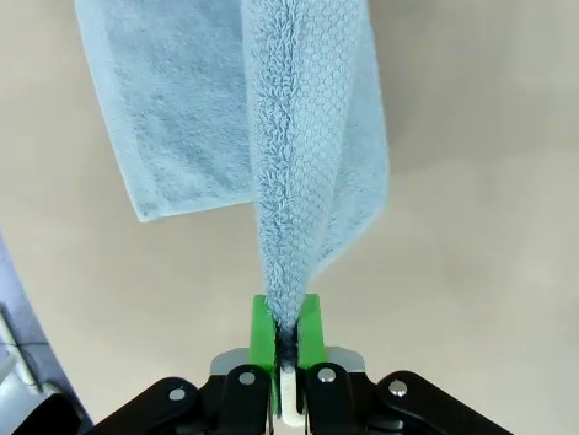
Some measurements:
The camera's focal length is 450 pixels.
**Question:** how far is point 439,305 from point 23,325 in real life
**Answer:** 184.2 centimetres

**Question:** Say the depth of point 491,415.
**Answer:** 36.2 centimetres

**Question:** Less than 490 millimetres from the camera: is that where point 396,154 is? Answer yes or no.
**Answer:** yes

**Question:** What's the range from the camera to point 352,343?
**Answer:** 33.5 centimetres

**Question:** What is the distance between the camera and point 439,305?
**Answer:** 31.4 centimetres

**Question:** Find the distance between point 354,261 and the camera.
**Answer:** 30.4 centimetres

